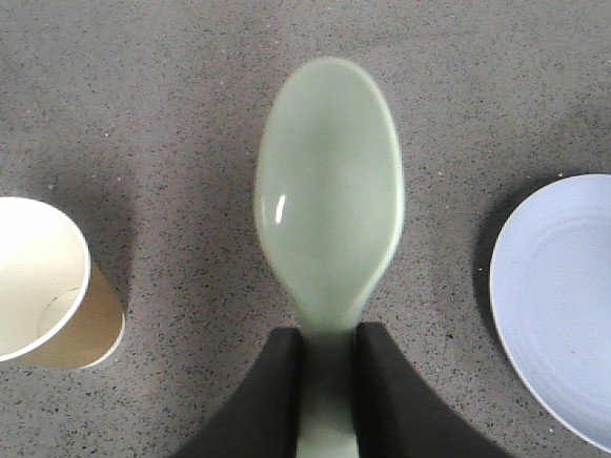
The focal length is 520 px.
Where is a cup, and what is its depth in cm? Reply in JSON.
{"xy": [38, 244], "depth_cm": 31.7}
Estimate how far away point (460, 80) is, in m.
0.502
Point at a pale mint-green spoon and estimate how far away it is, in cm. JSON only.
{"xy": [328, 184], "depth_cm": 12.7}
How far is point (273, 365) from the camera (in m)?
0.095
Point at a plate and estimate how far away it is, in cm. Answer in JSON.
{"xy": [583, 259], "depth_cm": 42.6}
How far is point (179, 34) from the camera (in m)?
0.498
